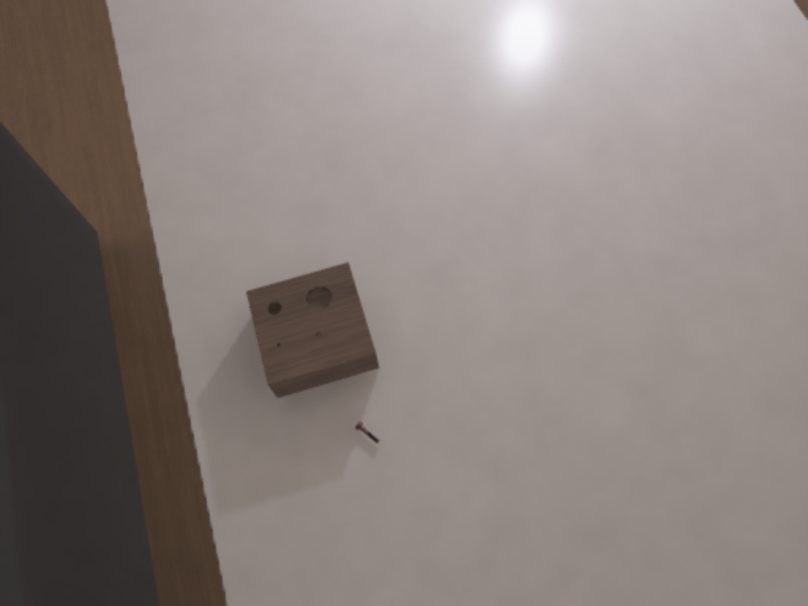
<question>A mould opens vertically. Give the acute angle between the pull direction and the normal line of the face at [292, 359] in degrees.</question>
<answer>0</answer>
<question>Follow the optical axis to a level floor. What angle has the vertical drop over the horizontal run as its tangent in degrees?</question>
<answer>67</answer>
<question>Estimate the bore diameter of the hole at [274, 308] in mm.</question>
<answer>18</answer>
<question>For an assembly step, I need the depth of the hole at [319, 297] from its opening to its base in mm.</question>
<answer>9</answer>
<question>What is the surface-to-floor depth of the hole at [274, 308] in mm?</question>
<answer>15</answer>
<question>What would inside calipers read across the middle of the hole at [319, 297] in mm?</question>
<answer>33</answer>
